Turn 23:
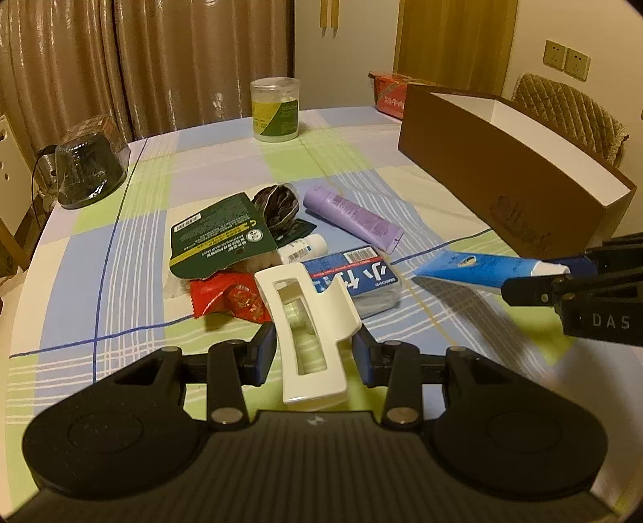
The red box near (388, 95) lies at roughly 55.9 centimeters from the camera.
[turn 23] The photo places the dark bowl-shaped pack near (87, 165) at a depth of 32.0 centimeters.
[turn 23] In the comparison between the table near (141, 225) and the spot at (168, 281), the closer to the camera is the spot at (168, 281).
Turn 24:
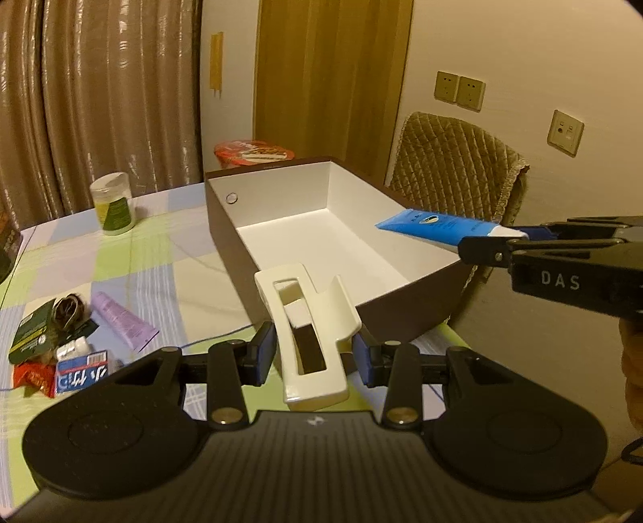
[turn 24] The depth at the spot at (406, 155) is 85.8 centimeters.
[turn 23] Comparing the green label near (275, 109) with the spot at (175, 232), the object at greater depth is the green label near (275, 109).
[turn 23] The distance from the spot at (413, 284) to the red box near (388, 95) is 47.6 centimeters.
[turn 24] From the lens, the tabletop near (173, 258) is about 45.1 centimeters away.
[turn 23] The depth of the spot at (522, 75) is 65.9 centimeters.
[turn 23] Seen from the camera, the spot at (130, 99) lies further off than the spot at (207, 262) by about 80.5 centimeters.
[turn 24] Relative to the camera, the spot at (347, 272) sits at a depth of 45.9 centimeters.
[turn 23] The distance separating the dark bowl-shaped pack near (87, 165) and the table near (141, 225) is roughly 15.0 centimeters.
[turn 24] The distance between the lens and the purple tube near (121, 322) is 31.9 centimeters.
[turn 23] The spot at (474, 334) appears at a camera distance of 22.5 centimeters.
